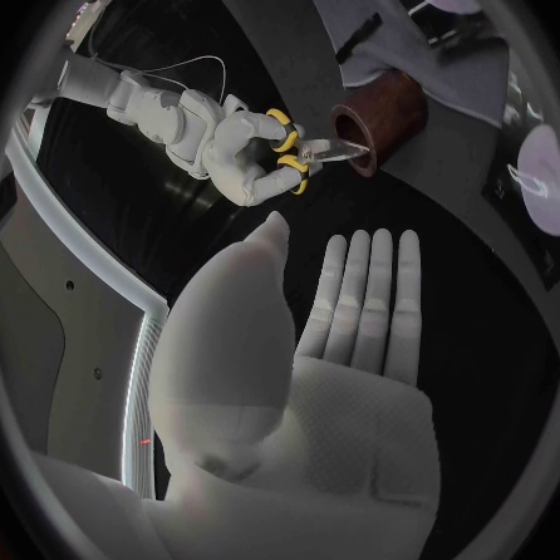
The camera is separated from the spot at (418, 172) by 20.4cm.
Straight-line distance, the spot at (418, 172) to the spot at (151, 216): 148.4cm.
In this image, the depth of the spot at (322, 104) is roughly 35.9cm.
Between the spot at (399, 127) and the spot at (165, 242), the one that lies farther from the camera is the spot at (165, 242).
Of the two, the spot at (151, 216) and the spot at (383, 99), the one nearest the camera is the spot at (383, 99).
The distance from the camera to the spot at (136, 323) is 114.1cm.
